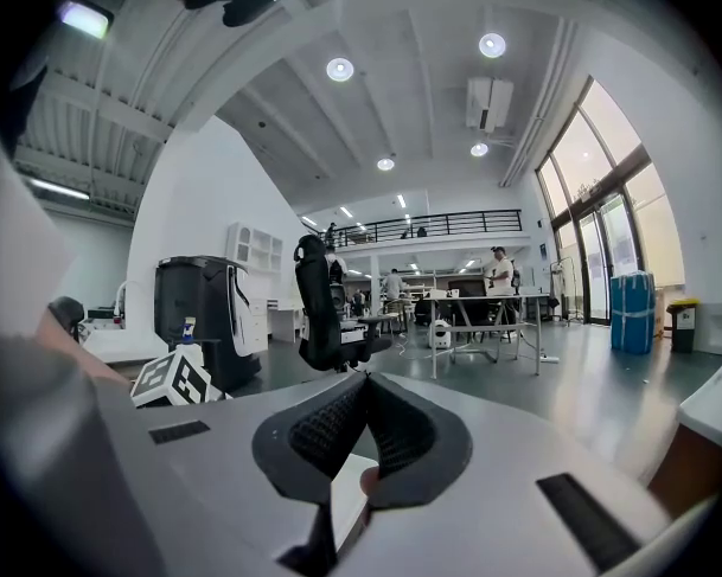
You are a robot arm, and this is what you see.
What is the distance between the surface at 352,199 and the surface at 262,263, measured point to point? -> roughly 5.276 m
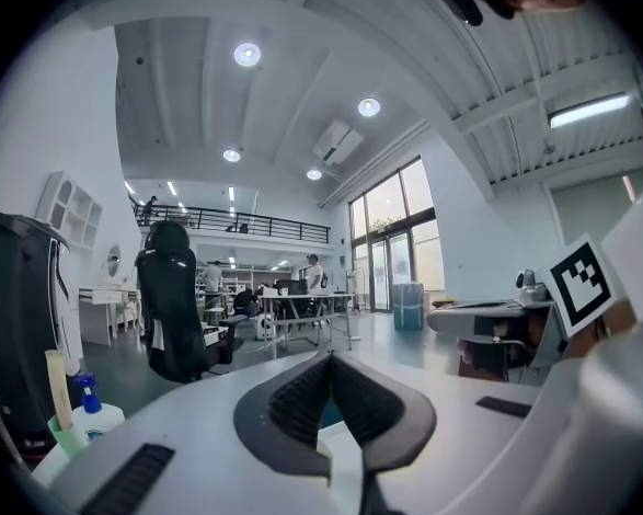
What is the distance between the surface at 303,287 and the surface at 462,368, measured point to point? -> roughly 2.308 m
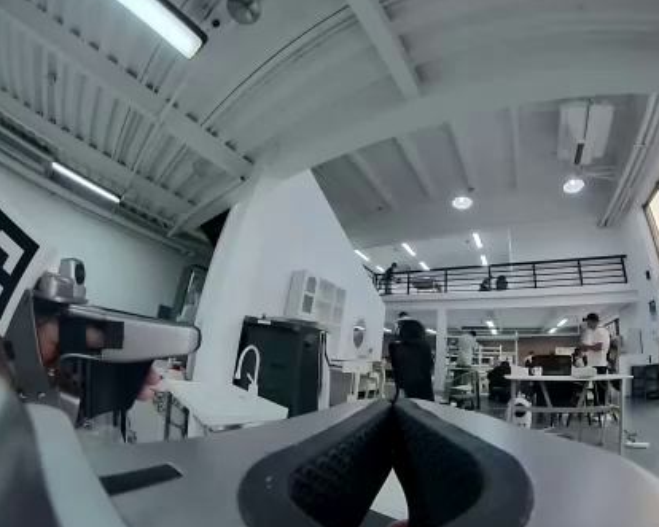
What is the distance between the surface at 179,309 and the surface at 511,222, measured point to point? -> roughly 8.099 m
